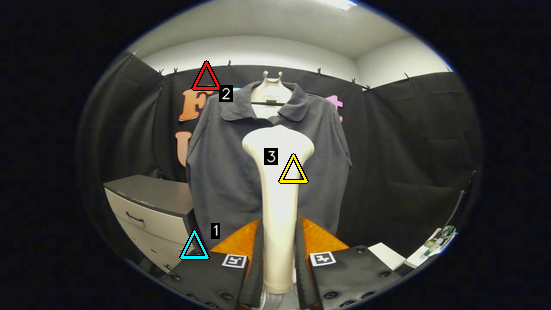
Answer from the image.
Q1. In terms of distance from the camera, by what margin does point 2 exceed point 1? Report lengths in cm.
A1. Point 2 is farther by 63.5 centimetres.

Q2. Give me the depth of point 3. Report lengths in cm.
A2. I'd say 14.8 centimetres.

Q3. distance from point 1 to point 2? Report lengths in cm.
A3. It comes to 142.7 centimetres.

